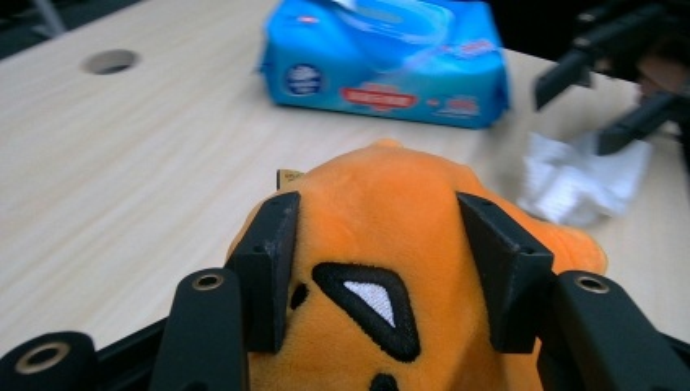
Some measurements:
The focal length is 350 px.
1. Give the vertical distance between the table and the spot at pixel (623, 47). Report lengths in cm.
9.0
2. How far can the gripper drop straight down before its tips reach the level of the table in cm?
10.1
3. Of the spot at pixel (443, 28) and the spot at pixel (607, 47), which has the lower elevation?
spot at pixel (443, 28)
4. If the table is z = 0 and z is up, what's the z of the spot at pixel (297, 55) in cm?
5.2
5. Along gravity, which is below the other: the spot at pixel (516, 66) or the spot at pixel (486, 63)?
spot at pixel (516, 66)
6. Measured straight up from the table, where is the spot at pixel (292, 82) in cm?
3.0
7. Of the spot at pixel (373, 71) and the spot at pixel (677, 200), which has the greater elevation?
spot at pixel (373, 71)
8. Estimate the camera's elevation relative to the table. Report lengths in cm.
19.1
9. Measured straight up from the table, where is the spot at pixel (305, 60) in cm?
4.9
